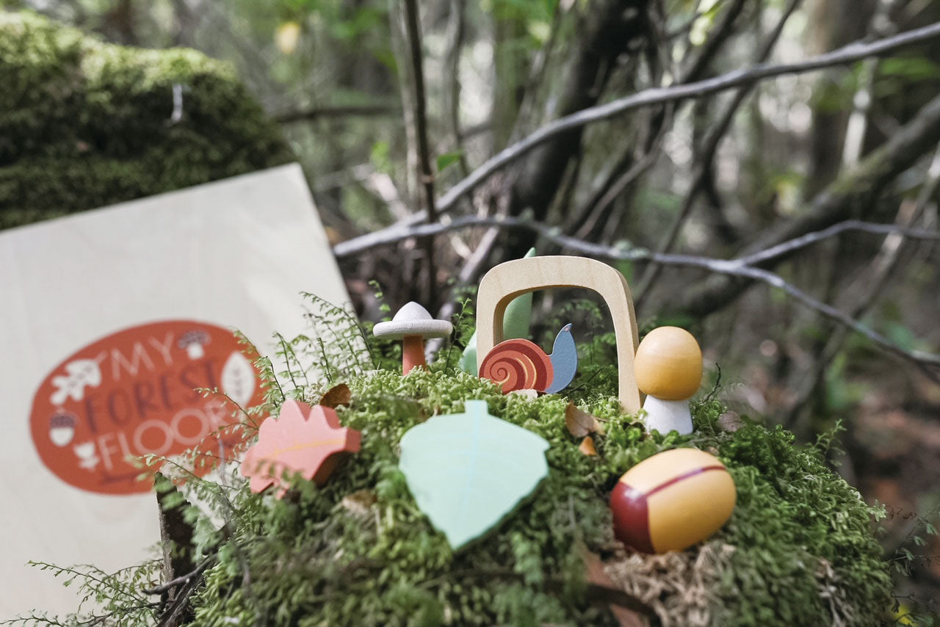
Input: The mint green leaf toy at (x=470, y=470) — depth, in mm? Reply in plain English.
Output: The z-distance from the camera to the mint green leaf toy at (x=470, y=470) is 263 millimeters.
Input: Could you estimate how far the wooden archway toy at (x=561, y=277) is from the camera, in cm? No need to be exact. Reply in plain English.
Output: In camera coordinates, the wooden archway toy at (x=561, y=277) has a depth of 33 centimeters.
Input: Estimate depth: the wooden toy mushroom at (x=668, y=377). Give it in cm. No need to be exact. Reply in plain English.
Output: The wooden toy mushroom at (x=668, y=377) sits 30 centimeters from the camera.
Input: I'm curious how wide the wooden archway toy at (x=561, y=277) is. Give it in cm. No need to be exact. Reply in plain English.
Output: The wooden archway toy at (x=561, y=277) is roughly 8 centimeters across.
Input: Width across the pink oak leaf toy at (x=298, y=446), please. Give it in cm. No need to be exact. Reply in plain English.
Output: The width of the pink oak leaf toy at (x=298, y=446) is 5 centimeters.
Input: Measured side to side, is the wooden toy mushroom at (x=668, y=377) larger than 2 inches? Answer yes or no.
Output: No
